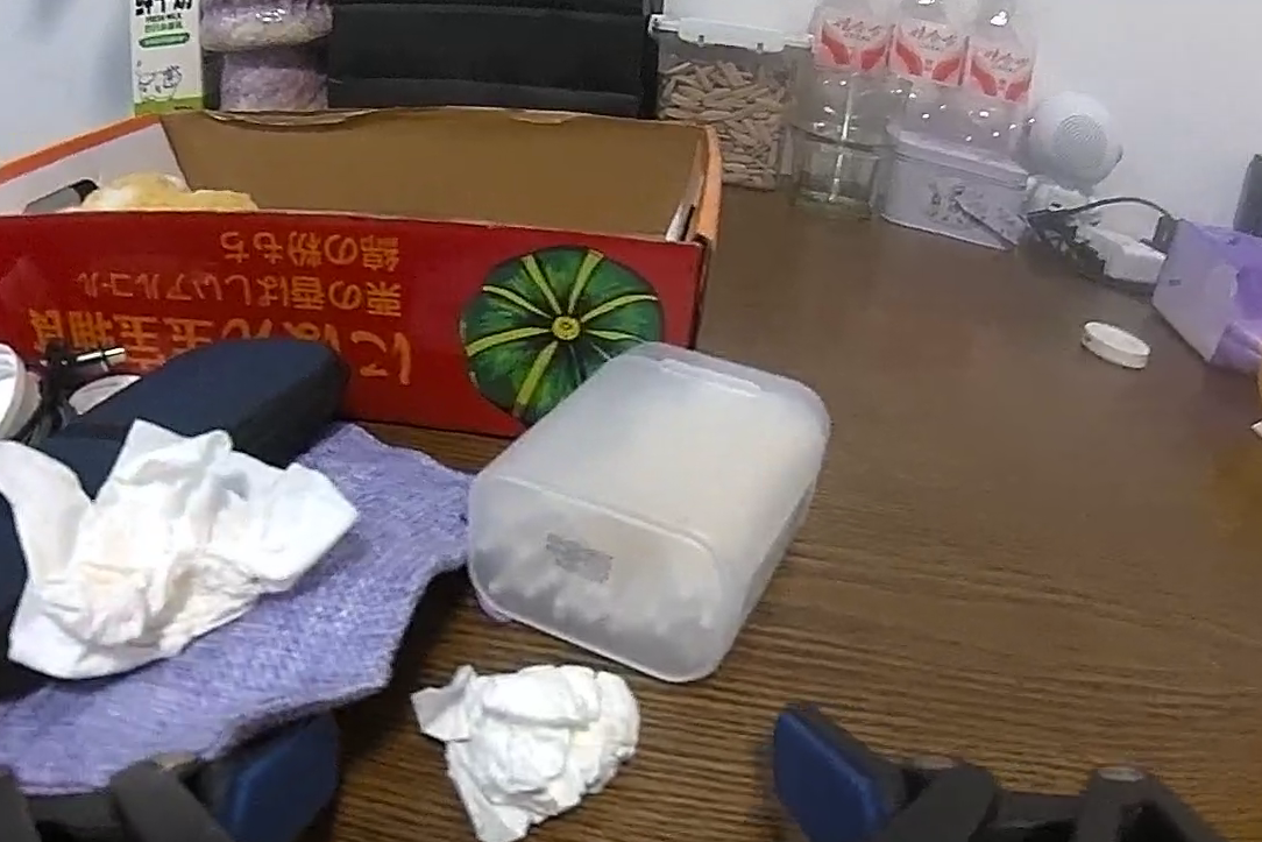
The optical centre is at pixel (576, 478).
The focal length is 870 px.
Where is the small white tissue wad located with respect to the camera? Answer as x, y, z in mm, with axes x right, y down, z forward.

-5, 43, 151

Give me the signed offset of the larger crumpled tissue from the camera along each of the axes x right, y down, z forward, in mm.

-75, 9, 151

